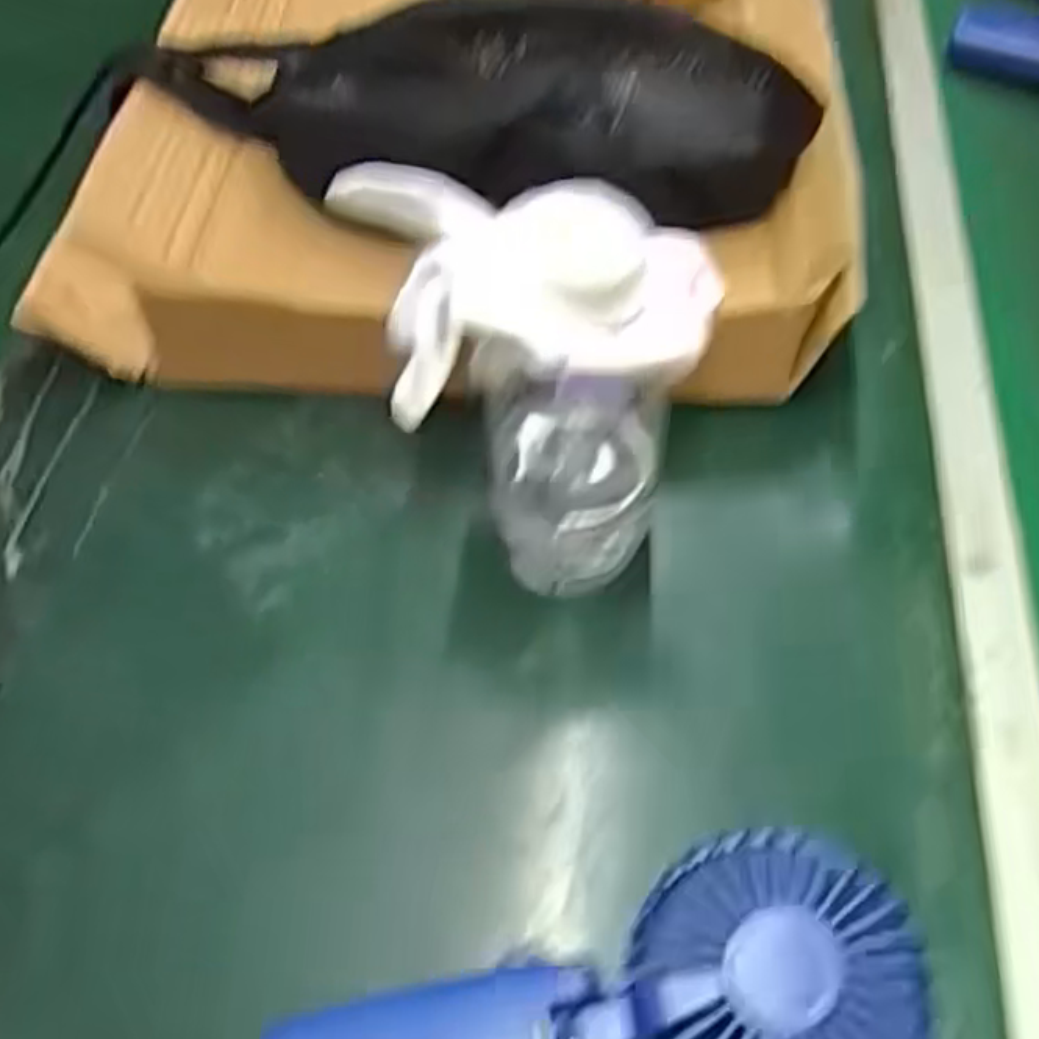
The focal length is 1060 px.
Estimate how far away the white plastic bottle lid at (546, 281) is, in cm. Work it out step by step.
Edge pixels: (326, 194), (706, 349)
Physical span ≈ 13.6 cm
Apparent span = √((706 - 326)² + (349 - 194)²) = 410 px
Depth = focal length × physical span / apparent span = 1060 × 13.6 / 410 = 35.2 cm
